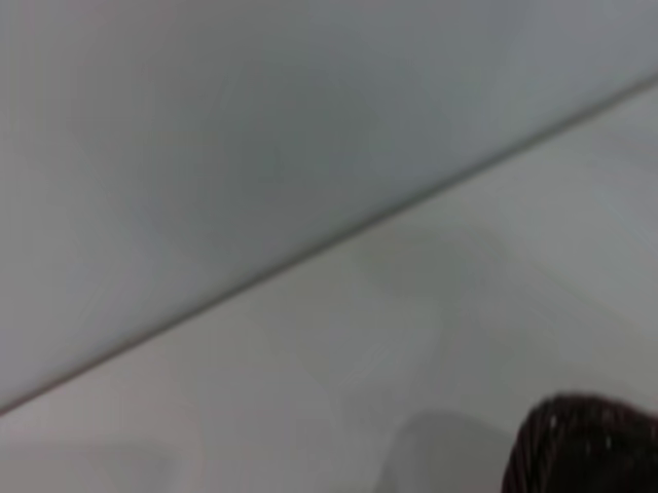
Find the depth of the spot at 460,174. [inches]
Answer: Its depth is about 18.4 in.
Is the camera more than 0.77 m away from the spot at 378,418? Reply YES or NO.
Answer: NO
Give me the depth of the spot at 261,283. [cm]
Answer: About 41.0 cm.
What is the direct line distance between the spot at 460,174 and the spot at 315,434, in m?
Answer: Estimated: 0.224 m.
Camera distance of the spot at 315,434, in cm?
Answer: 35.4 cm or so.
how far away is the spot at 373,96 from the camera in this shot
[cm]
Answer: I'd say 33.6 cm.
